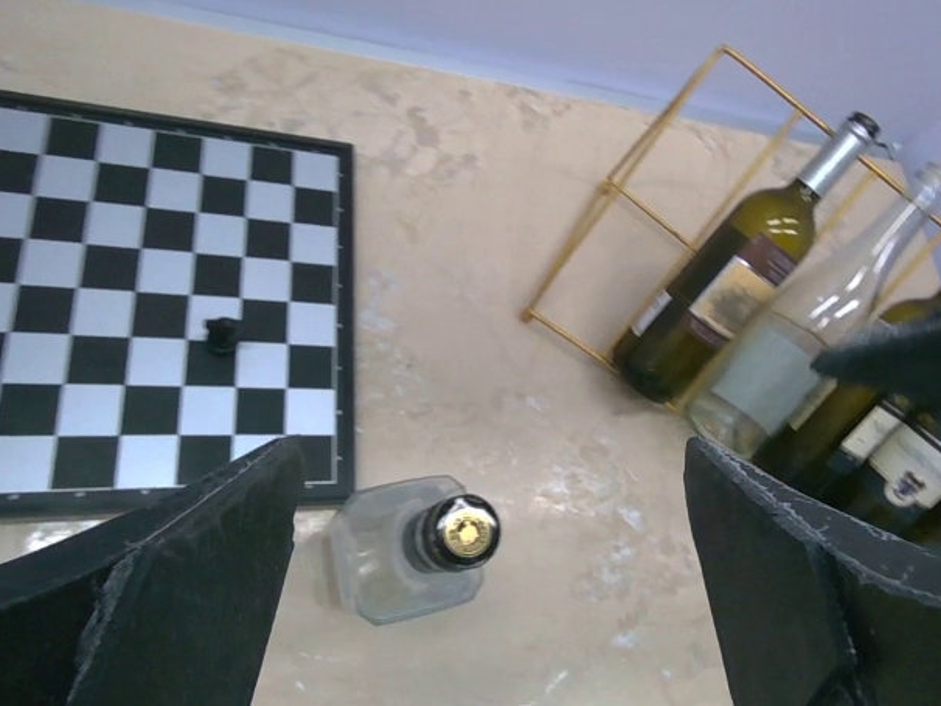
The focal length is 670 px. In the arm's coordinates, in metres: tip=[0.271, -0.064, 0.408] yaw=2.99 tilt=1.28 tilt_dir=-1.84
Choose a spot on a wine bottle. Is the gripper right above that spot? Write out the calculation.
Wine bottle: pixel (730, 295)
Spot straight below the gripper: (356, 545)
Error right in the picture ≈ 0.293 m
Error up in the picture ≈ 0.220 m
Picture right, in the arm's axes = (cos(yaw), sin(yaw)) = (cos(2.99), sin(2.99)) = (-0.989, 0.151)
Picture up, in the arm's axes = (-sin(yaw), cos(yaw)) = (-0.151, -0.989)
Move = error right × picture right + error up × picture up = 0.293 × (-0.989, 0.151) + 0.220 × (-0.151, -0.989) = (-0.323, -0.173) m
Goal = tip + move = (0.271, -0.064) + (-0.323, -0.173) = (-0.052, -0.237) m
Distance to move = √((-0.323)² + (-0.173)²) = 0.366 m
Lined up (within 0.02 m)? 0.366 ≥ 0.02, so no
